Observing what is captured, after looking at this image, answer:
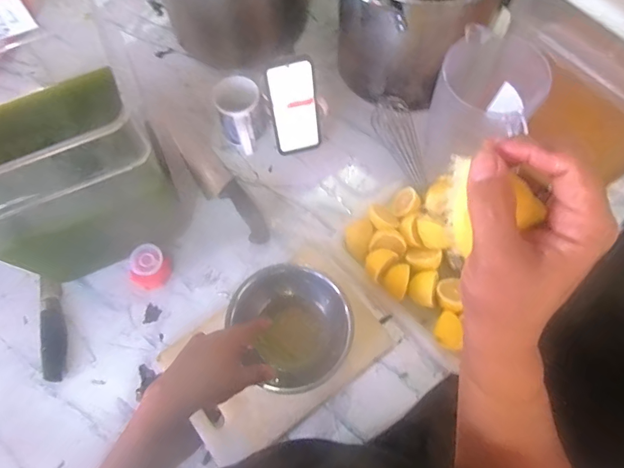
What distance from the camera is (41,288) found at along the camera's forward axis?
67.1cm

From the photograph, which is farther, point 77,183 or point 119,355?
point 119,355

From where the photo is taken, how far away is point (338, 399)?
0.607m

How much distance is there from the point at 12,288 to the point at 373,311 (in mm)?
592

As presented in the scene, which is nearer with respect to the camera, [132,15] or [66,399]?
[66,399]

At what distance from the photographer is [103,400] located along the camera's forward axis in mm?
618

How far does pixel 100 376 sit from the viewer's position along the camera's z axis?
62.5 centimetres

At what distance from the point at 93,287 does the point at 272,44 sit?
1.875 feet

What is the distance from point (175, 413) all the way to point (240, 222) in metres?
0.359

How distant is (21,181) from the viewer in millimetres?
421

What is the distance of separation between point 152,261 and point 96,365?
0.178 meters

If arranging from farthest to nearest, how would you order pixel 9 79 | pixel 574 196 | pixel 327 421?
pixel 9 79 > pixel 327 421 > pixel 574 196

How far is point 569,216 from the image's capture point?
210 mm

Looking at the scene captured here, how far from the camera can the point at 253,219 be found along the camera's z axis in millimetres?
712

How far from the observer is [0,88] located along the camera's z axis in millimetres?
876

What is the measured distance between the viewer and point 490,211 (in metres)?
0.208

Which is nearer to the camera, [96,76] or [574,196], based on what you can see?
[574,196]

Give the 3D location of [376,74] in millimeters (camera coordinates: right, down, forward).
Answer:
(113, -280, 744)

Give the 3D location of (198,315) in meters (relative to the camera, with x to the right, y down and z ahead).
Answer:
(-0.182, 0.130, 0.665)

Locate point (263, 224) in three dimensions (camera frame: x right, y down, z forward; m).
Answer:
(-0.083, -0.015, 0.707)

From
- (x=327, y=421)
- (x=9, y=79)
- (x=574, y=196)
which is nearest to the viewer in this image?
(x=574, y=196)

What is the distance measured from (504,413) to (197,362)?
0.296 metres
